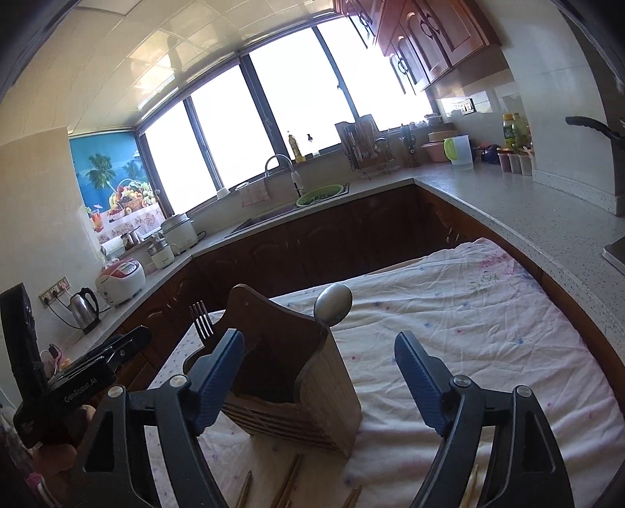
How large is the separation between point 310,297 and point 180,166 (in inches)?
86.18

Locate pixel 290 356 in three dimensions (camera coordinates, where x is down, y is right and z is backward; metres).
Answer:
(0.080, -0.025, -0.207)

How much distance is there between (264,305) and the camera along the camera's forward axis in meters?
0.20

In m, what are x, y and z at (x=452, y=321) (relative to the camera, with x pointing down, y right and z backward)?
(0.076, 0.194, -0.301)

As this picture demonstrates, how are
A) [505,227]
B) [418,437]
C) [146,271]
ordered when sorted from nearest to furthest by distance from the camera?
[418,437], [505,227], [146,271]

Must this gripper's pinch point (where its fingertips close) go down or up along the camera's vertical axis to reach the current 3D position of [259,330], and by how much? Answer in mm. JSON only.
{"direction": "down", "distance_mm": 20}

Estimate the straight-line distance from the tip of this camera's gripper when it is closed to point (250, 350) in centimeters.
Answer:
10.3

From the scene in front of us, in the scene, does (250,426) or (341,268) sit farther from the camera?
(341,268)

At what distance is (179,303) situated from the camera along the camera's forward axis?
1.26 m

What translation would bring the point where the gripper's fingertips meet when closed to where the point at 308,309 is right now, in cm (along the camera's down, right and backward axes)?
(4.5, -1.8, -33.9)

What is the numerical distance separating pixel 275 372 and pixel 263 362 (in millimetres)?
16

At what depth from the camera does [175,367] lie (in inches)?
17.32

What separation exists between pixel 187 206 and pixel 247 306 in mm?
2337

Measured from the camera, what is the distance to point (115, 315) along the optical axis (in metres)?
0.89

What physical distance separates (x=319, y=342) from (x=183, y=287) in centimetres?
141.1

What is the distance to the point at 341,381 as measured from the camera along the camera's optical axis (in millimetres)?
194

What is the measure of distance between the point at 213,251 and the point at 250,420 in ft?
4.48

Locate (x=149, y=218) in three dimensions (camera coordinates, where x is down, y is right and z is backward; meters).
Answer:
(-0.470, -1.585, -1.844)

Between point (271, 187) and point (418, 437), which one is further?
point (271, 187)

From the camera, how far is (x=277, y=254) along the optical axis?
4.473 ft

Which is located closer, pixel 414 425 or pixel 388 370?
pixel 414 425

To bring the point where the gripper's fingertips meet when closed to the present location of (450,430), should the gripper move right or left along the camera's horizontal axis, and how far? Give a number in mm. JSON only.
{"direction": "right", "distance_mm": 39}

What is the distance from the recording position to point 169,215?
6.856 ft

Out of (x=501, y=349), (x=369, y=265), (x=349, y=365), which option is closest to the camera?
(x=501, y=349)

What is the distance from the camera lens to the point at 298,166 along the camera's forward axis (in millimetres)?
1627

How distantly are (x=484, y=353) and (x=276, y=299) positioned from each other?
44.0cm

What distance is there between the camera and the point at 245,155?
183.5 cm
